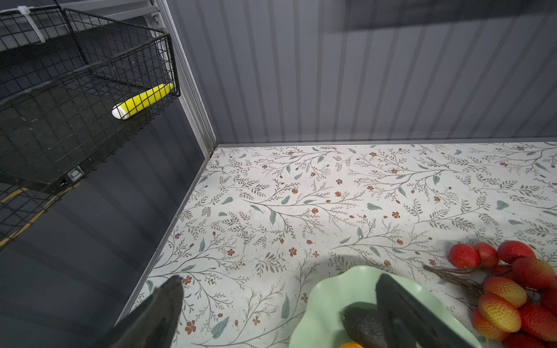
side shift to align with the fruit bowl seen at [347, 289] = Right: 10.5 cm
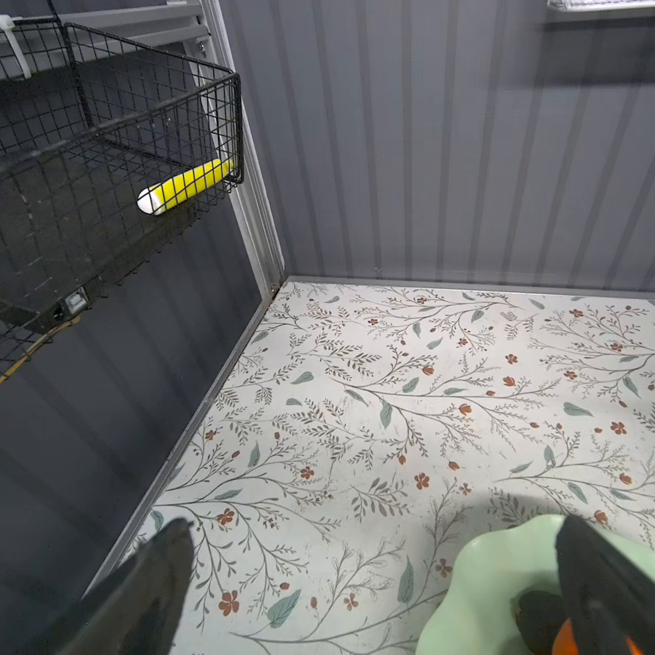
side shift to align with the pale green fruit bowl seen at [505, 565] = Right: 10.7 cm
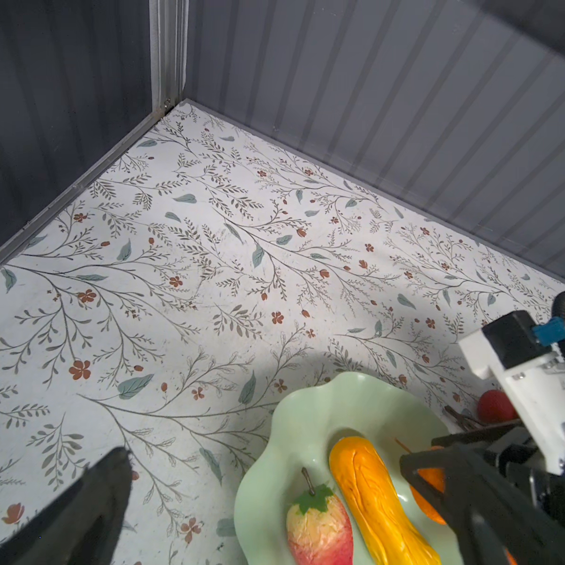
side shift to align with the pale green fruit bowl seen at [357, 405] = Right: 7.4 cm
